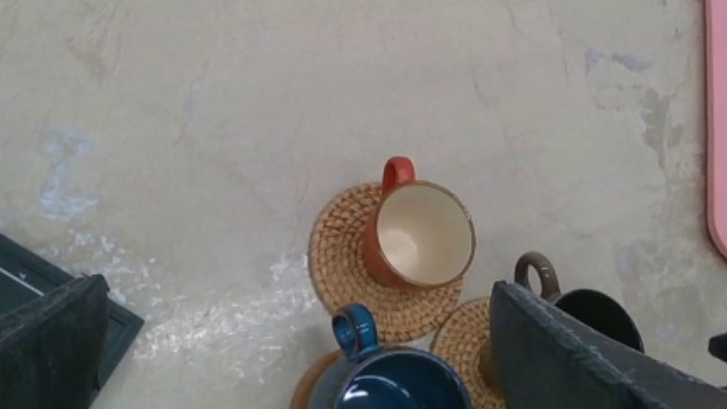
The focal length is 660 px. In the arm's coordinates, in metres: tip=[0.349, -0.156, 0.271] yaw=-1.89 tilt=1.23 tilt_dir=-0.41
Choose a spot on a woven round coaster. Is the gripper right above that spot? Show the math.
Woven round coaster: at (466, 330)
Where the gripper would land: (195, 386)
Offset right in the picture ~ 0.171 m
Offset up in the picture ~ 0.040 m
Picture right, in the arm's axes = (cos(yaw), sin(yaw)) = (cos(-1.89), sin(-1.89)) = (-0.314, -0.949)
Picture up, in the arm's axes = (-sin(yaw), cos(yaw)) = (0.949, -0.314)
Move = offset right * picture right + offset up * picture up = 0.171 * (-0.314, -0.949) + 0.040 * (0.949, -0.314) = (-0.016, -0.175) m
New position = tip + move = (0.349, -0.156) + (-0.016, -0.175) = (0.333, -0.331) m
Length of the move = sqrt((-0.016)**2 + (-0.175)**2) = 0.176 m
Lined up (within 0.02 m)? 0.176 >= 0.02, so no
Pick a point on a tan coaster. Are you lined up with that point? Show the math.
Tan coaster: at (298, 406)
Where the gripper would land: (195, 386)
Offset right in the picture ~ 0.059 m
Offset up in the picture ~ -0.010 m
Picture right, in the arm's axes = (cos(yaw), sin(yaw)) = (cos(-1.89), sin(-1.89)) = (-0.314, -0.949)
Picture up, in the arm's axes = (-sin(yaw), cos(yaw)) = (0.949, -0.314)
Move = offset right * picture right + offset up * picture up = 0.059 * (-0.314, -0.949) + (-0.010) * (0.949, -0.314) = (-0.028, -0.053) m
New position = tip + move = (0.349, -0.156) + (-0.028, -0.053) = (0.321, -0.209) m
Length of the move = sqrt((-0.028)**2 + (-0.053)**2) = 0.060 m
Lined up (within 0.02 m)? 0.060 >= 0.02, so no
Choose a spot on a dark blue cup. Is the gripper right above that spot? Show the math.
Dark blue cup: at (387, 408)
Where the gripper would land: (195, 386)
Offset right in the picture ~ 0.112 m
Offset up in the picture ~ -0.010 m
Picture right, in the arm's axes = (cos(yaw), sin(yaw)) = (cos(-1.89), sin(-1.89)) = (-0.314, -0.949)
Picture up, in the arm's axes = (-sin(yaw), cos(yaw)) = (0.949, -0.314)
Move = offset right * picture right + offset up * picture up = 0.112 * (-0.314, -0.949) + (-0.010) * (0.949, -0.314) = (-0.045, -0.103) m
New position = tip + move = (0.349, -0.156) + (-0.045, -0.103) = (0.304, -0.259) m
Length of the move = sqrt((-0.045)**2 + (-0.103)**2) = 0.112 m
Lined up (within 0.02 m)? 0.112 >= 0.02, so no
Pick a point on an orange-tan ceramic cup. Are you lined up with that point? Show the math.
Orange-tan ceramic cup: at (418, 234)
Where the gripper would land: (195, 386)
Offset right in the picture ~ 0.116 m
Offset up in the picture ~ 0.084 m
Picture right, in the arm's axes = (cos(yaw), sin(yaw)) = (cos(-1.89), sin(-1.89)) = (-0.314, -0.949)
Picture up, in the arm's axes = (-sin(yaw), cos(yaw)) = (0.949, -0.314)
Move = offset right * picture right + offset up * picture up = 0.116 * (-0.314, -0.949) + 0.084 * (0.949, -0.314) = (0.043, -0.136) m
New position = tip + move = (0.349, -0.156) + (0.043, -0.136) = (0.392, -0.292) m
Length of the move = sqrt(0.043**2 + (-0.136)**2) = 0.143 m
Lined up (within 0.02 m)? 0.143 >= 0.02, so no
